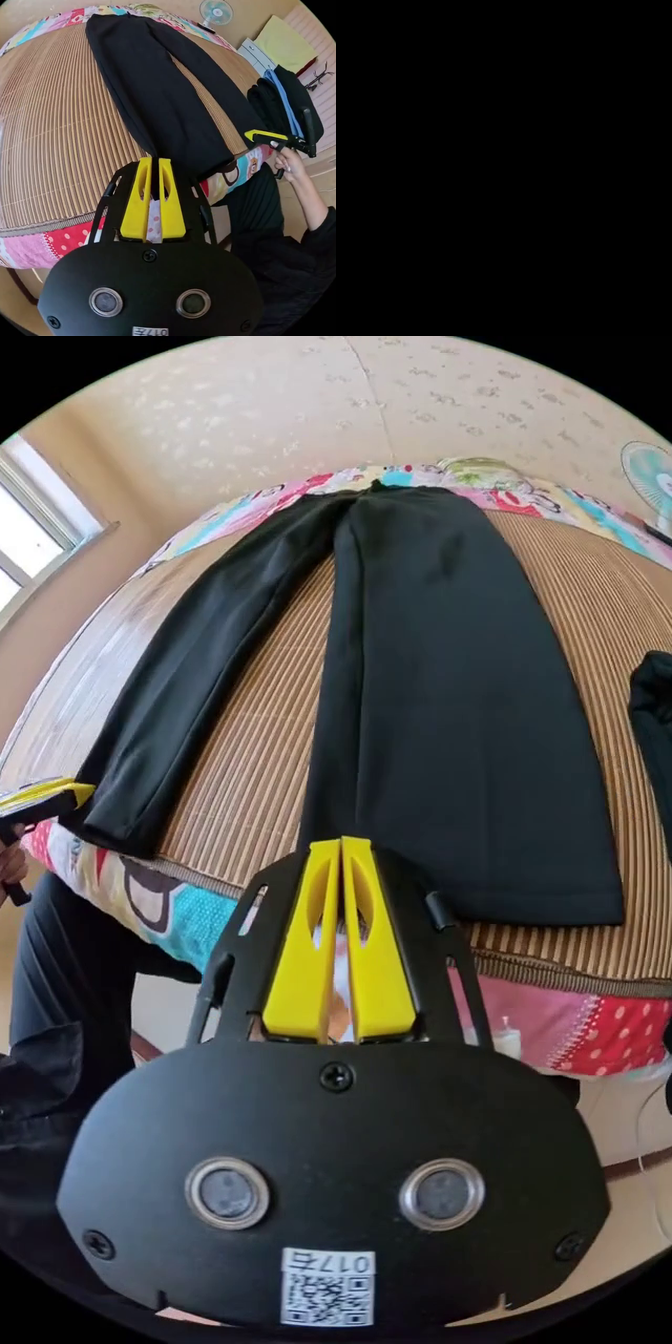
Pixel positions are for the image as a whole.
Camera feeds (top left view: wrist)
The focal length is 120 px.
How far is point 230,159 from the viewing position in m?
0.247

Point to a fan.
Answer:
(216, 11)

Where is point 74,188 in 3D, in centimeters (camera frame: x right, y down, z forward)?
(-12.5, 2.9, 13.3)

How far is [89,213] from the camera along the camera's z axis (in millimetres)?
132

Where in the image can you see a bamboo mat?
(41,122)

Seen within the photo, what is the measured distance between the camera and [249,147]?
298 millimetres

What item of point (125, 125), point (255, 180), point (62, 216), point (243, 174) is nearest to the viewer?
point (62, 216)

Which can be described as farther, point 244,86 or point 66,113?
point 244,86

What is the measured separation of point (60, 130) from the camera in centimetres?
14.0

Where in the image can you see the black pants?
(153,78)

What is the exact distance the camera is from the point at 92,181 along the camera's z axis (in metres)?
0.144

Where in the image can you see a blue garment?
(287, 101)

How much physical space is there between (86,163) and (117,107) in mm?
105

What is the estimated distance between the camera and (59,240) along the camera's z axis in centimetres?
10.8

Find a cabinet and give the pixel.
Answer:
[255,56]

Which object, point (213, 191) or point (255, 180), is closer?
point (213, 191)

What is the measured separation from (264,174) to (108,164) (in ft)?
1.782

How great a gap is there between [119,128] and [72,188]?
11.6 centimetres

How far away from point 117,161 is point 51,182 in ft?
0.338

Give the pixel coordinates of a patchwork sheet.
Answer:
(24, 248)

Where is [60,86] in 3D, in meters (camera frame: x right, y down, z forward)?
(-0.213, -0.164, 0.151)

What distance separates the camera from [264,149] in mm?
353

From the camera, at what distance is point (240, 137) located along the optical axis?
299mm
